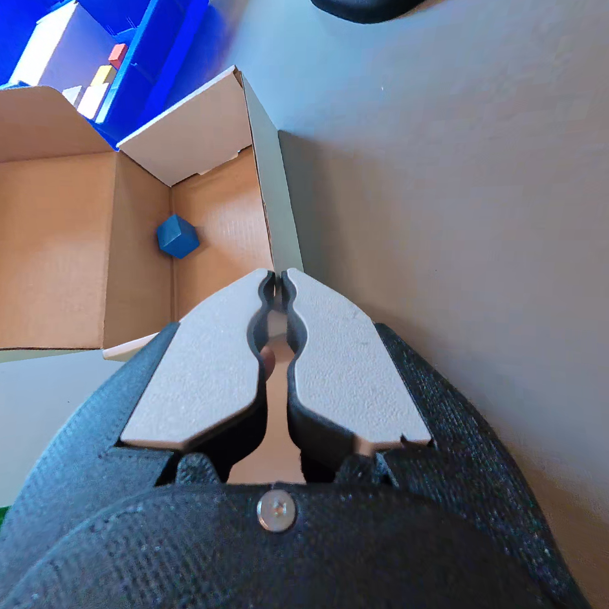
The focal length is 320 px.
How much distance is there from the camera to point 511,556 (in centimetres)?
5.3

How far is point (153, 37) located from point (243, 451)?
347 millimetres

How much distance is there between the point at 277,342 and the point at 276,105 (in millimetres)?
182

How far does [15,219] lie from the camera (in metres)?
0.186

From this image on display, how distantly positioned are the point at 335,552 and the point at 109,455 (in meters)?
0.044

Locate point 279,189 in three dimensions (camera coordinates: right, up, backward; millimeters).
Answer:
(-16, 69, -185)

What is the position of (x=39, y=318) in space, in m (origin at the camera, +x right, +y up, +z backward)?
(-0.153, -0.008, -0.169)

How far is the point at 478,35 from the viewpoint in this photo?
0.184m

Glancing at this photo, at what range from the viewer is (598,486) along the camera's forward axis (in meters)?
0.123

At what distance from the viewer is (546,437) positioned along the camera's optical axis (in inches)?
5.18

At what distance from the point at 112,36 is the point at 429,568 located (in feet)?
1.939

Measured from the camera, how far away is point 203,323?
3.67 inches

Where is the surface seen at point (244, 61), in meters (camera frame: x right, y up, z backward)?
(-0.054, 0.214, -0.266)

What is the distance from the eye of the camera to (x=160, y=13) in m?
0.258

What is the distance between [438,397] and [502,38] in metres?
0.209

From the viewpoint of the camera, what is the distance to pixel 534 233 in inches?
5.90

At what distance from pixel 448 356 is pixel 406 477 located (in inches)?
4.00

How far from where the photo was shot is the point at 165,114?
19.8cm
